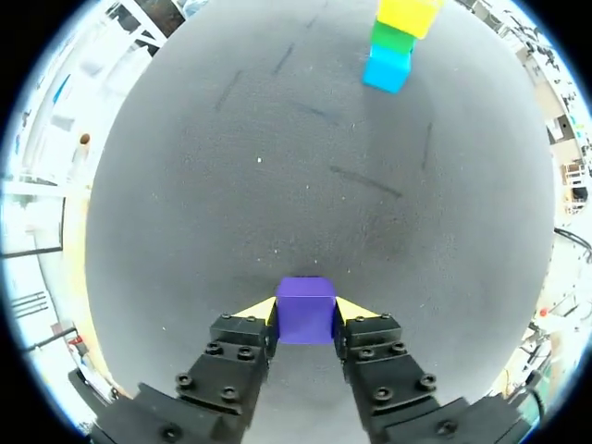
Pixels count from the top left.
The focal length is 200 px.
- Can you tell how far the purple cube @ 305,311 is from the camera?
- Maybe 90 mm.
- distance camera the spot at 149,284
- About 129 mm.
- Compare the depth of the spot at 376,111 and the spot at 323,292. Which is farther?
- The spot at 376,111 is the more distant one.
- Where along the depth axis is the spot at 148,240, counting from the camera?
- Close to 128 mm.
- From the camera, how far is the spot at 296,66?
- 120 mm, roughly.
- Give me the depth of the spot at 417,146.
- That's 118 mm.
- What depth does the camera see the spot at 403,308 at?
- Close to 121 mm.
